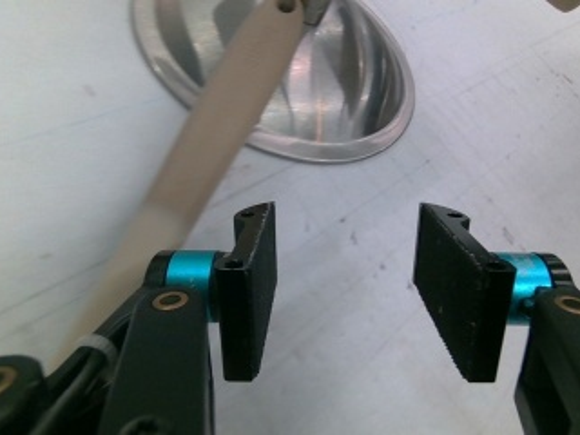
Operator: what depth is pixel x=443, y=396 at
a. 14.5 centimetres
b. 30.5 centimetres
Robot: a
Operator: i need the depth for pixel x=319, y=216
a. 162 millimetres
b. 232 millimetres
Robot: a
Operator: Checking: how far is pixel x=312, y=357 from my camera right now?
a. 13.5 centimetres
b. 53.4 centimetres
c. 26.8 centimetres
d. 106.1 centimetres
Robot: a
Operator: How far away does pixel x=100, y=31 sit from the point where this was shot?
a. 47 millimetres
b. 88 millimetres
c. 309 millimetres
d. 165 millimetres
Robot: d
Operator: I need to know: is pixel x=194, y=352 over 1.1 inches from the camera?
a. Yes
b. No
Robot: a
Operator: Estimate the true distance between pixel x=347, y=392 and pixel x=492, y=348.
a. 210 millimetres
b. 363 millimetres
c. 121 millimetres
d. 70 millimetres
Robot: d
